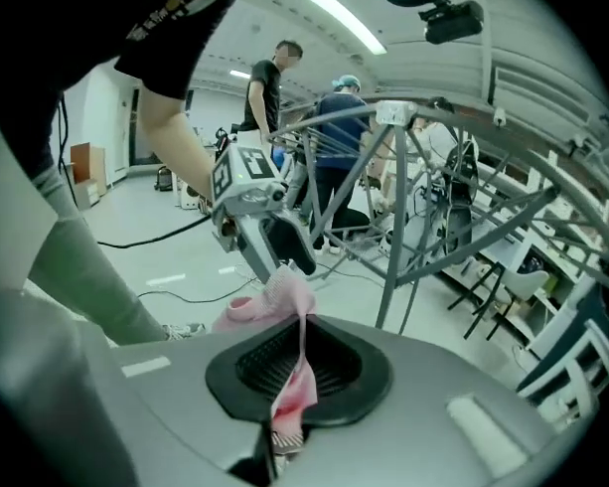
Comparing pixel 302,236 and pixel 401,312, the more distant object is pixel 401,312.
Given pixel 264,269 and pixel 229,267, the farther one from the lens is pixel 229,267.
Along the camera's viewing axis, pixel 196,330 is 51 cm out.
Pixel 425,249 is at a depth of 55 cm.
Measured from the camera, pixel 257,240 is 18 cm away.
The estimated distance from pixel 196,330 to pixel 302,236 is 67 cm.
